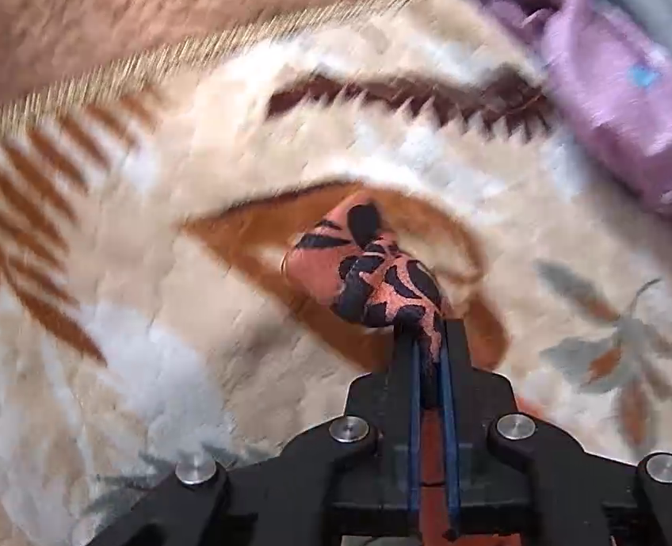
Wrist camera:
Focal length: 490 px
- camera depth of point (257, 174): 23.6 centimetres
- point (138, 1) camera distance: 24.2 centimetres
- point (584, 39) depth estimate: 29.0 centimetres
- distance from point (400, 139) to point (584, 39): 16.7 centimetres
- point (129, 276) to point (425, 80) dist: 23.2 centimetres
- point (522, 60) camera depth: 33.0 centimetres
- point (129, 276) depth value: 19.0 centimetres
